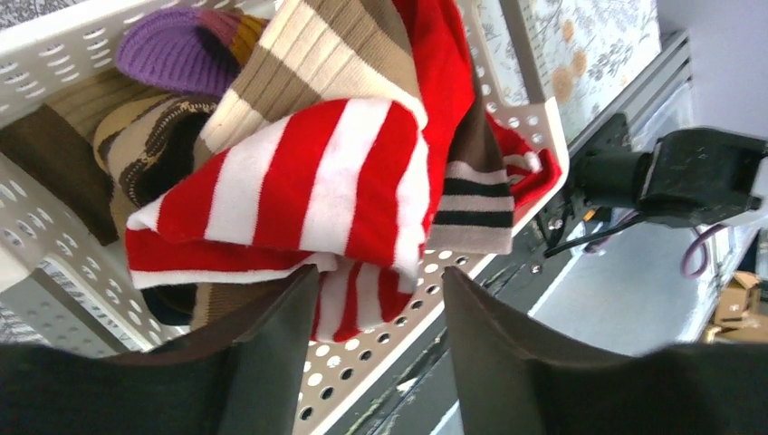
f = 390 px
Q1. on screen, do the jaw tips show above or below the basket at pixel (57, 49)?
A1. below

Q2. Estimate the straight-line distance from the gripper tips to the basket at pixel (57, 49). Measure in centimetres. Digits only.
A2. 14.0

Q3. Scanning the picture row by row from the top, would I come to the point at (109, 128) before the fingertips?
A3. yes

